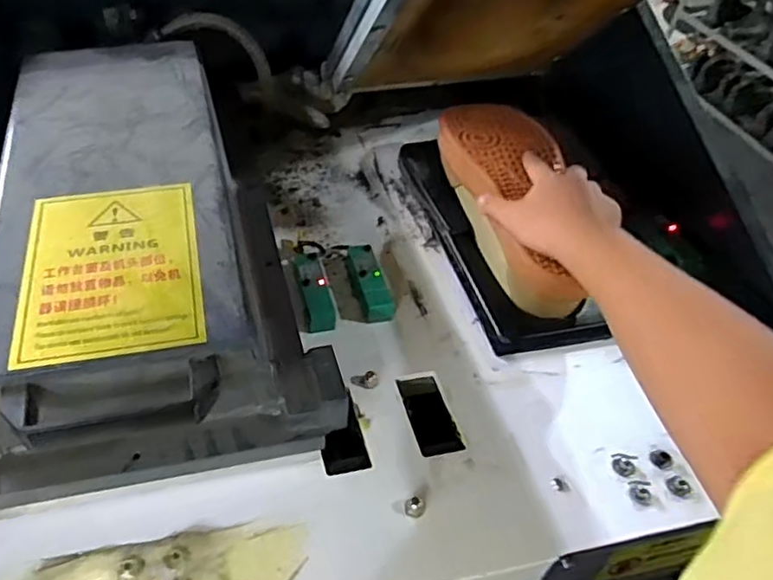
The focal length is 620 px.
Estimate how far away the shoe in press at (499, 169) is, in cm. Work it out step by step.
Edges: (475, 104), (571, 316)
Real size ≈ 24.1 cm
Apparent size = sqrt((571 - 475)^2 + (316 - 104)^2) = 233 px
Distance from the camera = focal length * real size / apparent size = 620 * 24.1 / 233 = 64.1 cm
